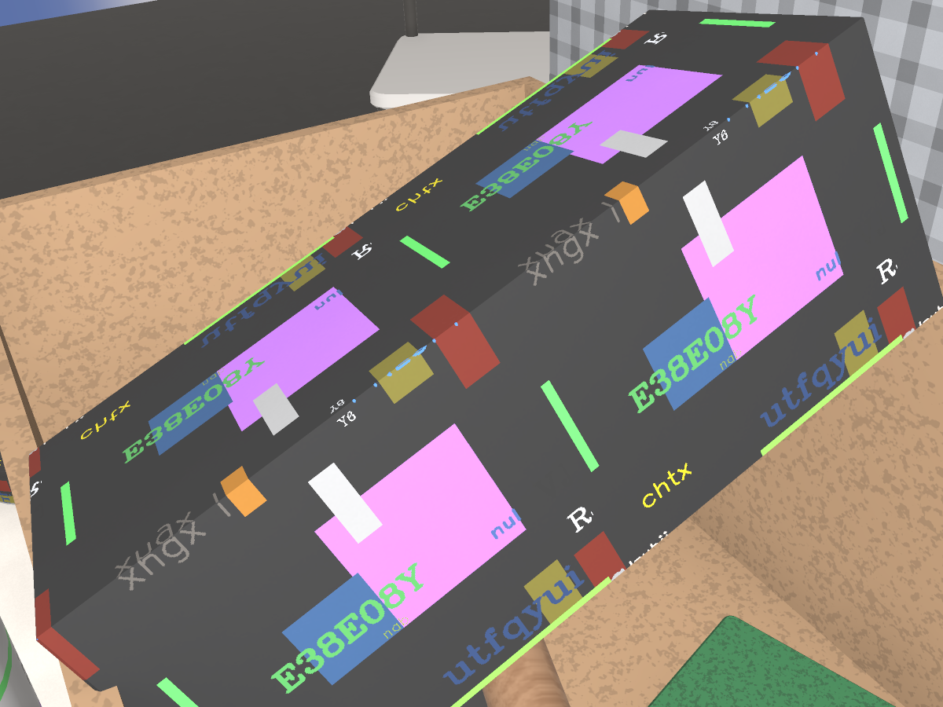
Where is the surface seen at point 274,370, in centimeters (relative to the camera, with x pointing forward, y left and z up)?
(20.2, 4.1, -0.4)

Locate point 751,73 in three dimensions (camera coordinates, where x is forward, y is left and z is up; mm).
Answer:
(201, -58, 58)

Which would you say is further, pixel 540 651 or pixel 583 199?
pixel 540 651

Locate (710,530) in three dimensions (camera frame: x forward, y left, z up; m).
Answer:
(0.429, -0.107, -0.079)

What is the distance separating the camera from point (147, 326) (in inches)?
16.02

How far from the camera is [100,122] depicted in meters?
3.108

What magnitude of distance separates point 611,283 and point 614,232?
0.010 metres

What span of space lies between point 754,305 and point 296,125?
295.1cm

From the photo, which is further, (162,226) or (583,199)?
(162,226)

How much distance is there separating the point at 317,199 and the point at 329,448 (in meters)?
0.260

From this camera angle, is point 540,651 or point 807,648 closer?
point 540,651

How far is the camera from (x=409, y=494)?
18.8cm

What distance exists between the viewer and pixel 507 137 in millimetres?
240

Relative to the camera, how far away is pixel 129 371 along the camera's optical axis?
41.2 centimetres

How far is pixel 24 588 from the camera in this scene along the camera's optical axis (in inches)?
16.78

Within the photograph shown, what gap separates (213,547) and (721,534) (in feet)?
0.975

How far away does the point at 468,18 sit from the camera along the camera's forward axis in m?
3.973

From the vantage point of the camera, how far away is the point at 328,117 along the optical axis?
10.029 feet

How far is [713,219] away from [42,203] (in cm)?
26.9

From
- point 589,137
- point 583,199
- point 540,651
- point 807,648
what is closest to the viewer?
point 583,199

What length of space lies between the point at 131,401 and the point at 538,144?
0.113 m

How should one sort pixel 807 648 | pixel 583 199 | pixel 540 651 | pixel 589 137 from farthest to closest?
1. pixel 807 648
2. pixel 540 651
3. pixel 589 137
4. pixel 583 199

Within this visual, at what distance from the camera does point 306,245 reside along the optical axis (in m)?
0.428
